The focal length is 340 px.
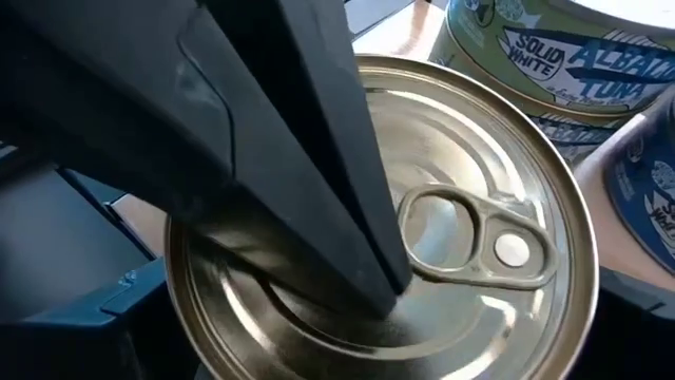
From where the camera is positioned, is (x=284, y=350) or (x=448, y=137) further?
(x=448, y=137)

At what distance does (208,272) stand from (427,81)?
0.237 ft

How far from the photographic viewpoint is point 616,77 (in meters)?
0.10

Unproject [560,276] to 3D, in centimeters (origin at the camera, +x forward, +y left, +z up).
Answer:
(7.1, -4.6, -1.8)

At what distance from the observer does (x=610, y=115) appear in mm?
118

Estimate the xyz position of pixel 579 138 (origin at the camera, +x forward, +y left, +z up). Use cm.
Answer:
(12.8, -9.1, 1.9)

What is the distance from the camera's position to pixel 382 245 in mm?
61

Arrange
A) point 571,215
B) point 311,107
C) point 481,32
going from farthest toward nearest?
point 481,32, point 571,215, point 311,107

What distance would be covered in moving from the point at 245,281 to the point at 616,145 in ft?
0.56

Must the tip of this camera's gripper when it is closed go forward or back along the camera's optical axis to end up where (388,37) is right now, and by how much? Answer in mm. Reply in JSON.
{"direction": "forward", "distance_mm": 67}

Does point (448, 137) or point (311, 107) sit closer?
point (311, 107)

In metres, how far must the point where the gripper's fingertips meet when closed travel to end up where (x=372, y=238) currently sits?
0.05

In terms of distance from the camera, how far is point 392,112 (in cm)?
8.9

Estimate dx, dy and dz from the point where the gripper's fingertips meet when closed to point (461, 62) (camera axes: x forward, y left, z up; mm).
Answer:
(20, -36, 66)

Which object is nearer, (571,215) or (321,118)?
(321,118)

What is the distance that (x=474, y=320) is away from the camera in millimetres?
66

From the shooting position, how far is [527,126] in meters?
0.08

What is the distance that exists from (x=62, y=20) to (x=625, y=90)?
14.1 centimetres

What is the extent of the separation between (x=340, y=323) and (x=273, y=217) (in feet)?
0.10

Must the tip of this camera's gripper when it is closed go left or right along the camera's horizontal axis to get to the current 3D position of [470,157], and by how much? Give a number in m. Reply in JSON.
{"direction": "right", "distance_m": 0.022}

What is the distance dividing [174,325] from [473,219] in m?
0.07

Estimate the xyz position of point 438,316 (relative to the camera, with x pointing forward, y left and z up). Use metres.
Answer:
(0.067, -0.020, -0.024)

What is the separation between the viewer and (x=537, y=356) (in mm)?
64

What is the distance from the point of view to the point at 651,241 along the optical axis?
127 millimetres

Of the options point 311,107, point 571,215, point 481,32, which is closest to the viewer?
point 311,107

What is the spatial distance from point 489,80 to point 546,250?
0.236 feet

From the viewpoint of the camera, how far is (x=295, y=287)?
0.06m
